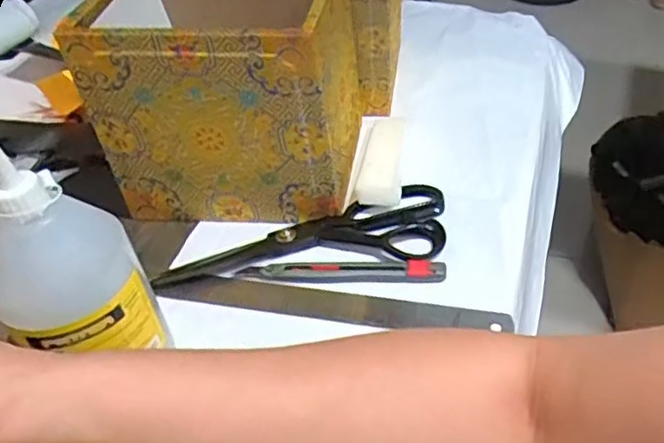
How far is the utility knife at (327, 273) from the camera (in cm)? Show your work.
Edges: (237, 272), (446, 270)
Real size parallel to the image plane ≈ 16.2 cm
Size in pixels = √((446 - 237)² + (272 - 270)²) = 209 px
Focal length ≈ 640 px
Distance from the camera = focal length × real size / size in pixels = 640 × 16.2 / 209 = 49.6 cm
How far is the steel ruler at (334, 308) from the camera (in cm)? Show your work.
Edges: (171, 286), (514, 329)
Real size parallel to the image plane ≈ 25.8 cm
Size in pixels = √((514 - 171)² + (329 - 286)²) = 346 px
Distance from the camera = focal length × real size / size in pixels = 640 × 25.8 / 346 = 47.7 cm
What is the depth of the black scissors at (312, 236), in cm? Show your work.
Edges: (153, 278), (443, 248)
Real size parallel to the image plane ≈ 24.1 cm
Size in pixels = √((443 - 153)² + (278 - 248)²) = 292 px
Distance from the camera = focal length × real size / size in pixels = 640 × 24.1 / 292 = 52.8 cm
